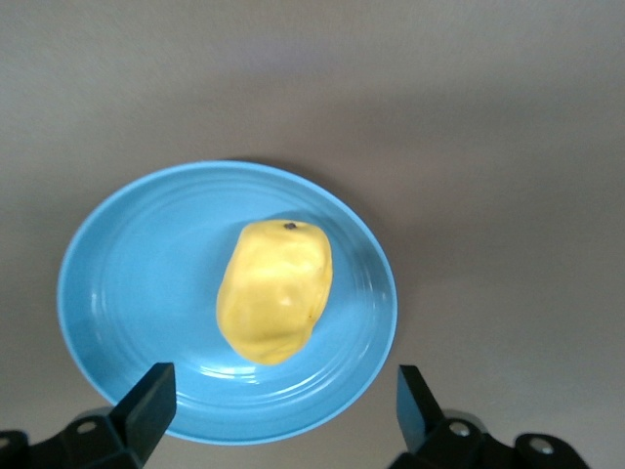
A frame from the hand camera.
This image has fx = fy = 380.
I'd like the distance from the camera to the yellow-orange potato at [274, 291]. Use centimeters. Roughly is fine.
Its depth is about 20 centimeters.
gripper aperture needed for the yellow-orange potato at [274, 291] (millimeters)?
Close to 59 millimeters.
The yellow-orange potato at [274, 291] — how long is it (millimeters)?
Around 85 millimeters, longest side.
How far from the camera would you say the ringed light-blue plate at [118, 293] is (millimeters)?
The ringed light-blue plate at [118, 293] sits about 233 millimeters away.
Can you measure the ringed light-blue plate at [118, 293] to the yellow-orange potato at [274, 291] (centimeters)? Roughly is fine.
The distance is about 11 centimeters.
